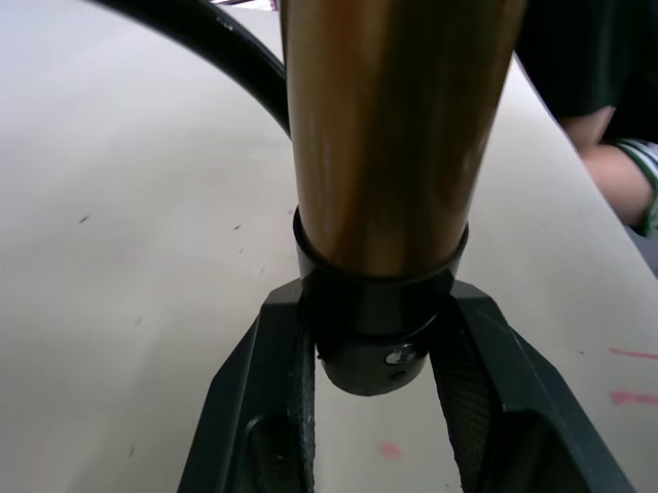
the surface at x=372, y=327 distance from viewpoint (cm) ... 7
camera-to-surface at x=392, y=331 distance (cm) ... 7
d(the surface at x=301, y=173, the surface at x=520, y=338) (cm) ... 5
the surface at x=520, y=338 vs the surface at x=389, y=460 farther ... surface at x=389, y=460
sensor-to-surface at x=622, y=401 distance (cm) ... 14
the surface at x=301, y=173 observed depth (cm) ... 6
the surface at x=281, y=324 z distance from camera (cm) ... 7
